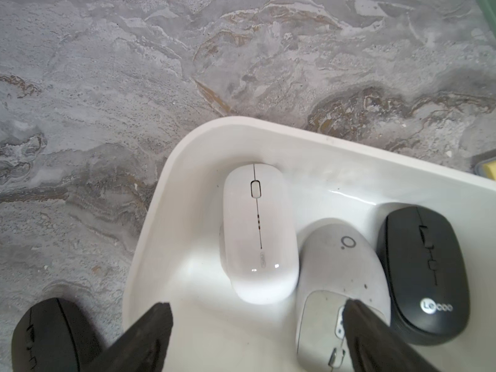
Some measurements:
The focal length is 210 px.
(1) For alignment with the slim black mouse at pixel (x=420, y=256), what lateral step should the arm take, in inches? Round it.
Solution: right 5 inches
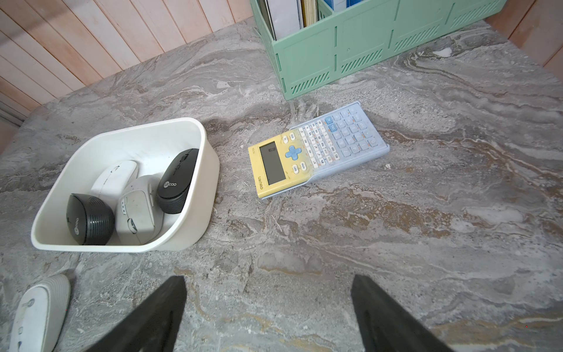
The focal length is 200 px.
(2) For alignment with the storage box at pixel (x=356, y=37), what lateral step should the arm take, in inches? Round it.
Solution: right 5 inches
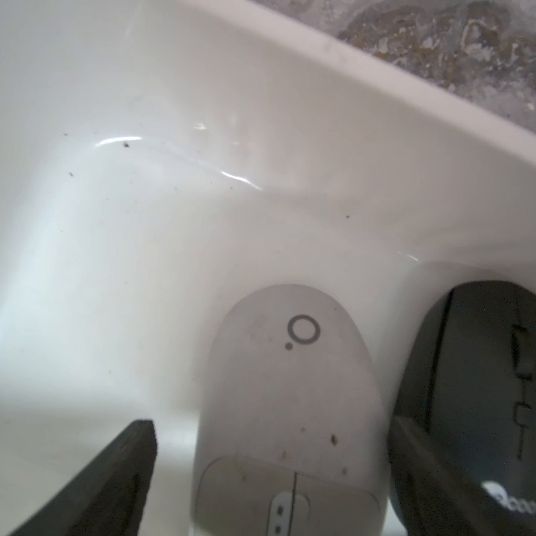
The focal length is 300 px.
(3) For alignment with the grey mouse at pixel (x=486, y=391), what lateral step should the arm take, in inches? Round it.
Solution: right 3 inches
